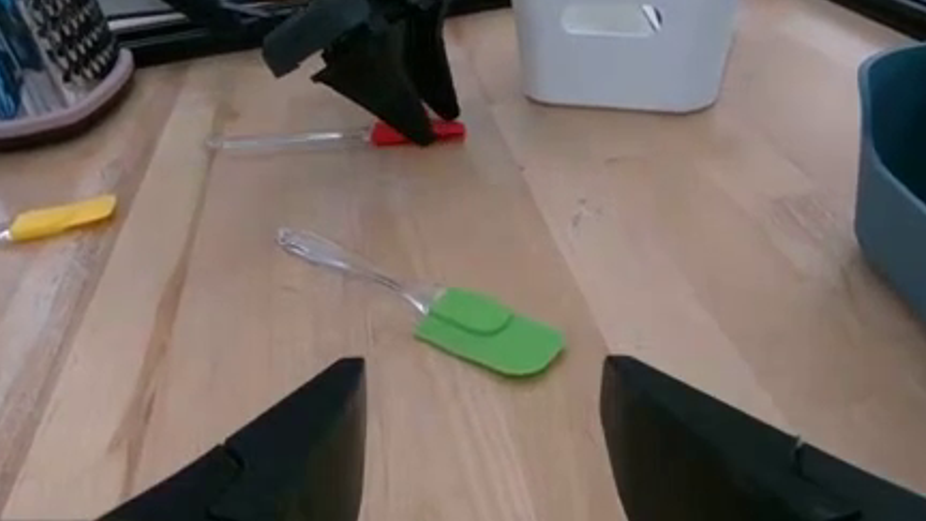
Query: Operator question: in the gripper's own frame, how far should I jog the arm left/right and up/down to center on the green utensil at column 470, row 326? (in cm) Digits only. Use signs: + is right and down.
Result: 1.2, 7.0
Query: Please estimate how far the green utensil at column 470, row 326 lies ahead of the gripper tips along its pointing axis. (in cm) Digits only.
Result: 16.7
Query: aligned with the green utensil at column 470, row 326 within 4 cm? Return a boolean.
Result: false
